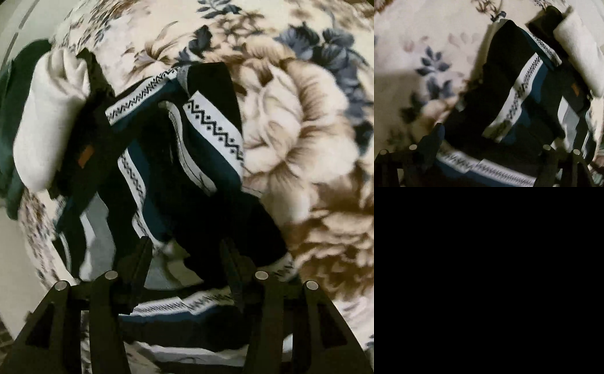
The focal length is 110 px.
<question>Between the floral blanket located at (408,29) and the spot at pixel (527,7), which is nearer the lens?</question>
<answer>The floral blanket located at (408,29)</answer>
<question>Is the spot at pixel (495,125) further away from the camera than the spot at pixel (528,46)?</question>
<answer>Nope</answer>
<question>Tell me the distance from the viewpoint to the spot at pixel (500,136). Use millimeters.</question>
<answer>145 mm</answer>
